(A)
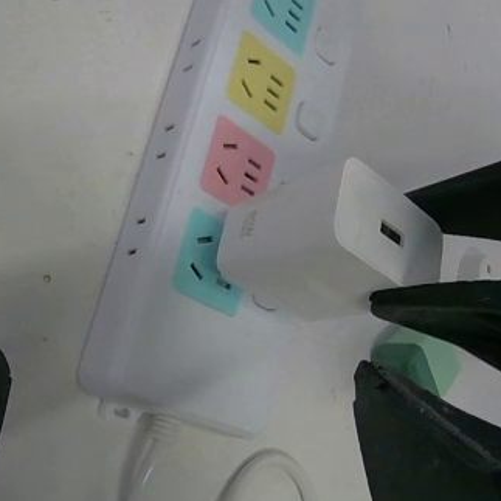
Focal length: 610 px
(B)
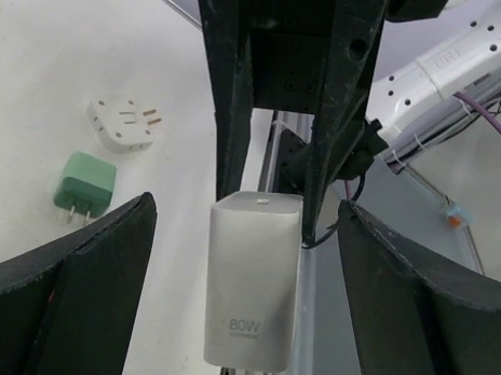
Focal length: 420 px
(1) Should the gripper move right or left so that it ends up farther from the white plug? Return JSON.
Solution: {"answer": "right"}
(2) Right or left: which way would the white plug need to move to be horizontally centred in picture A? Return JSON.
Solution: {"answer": "left"}
